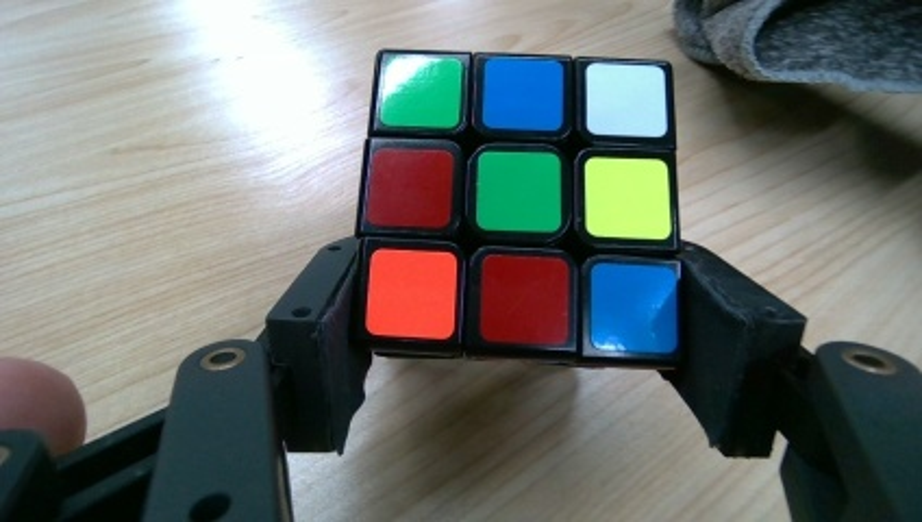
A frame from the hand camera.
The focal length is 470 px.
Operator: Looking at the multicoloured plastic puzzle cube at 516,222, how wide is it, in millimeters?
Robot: 60 millimeters wide.
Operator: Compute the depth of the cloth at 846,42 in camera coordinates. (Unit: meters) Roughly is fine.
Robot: Somewhere near 0.18 meters.
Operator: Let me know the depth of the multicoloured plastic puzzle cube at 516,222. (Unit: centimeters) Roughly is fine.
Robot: I'd say 9 centimeters.
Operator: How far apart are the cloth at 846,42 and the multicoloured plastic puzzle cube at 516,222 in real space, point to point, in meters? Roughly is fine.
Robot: About 0.18 meters apart.
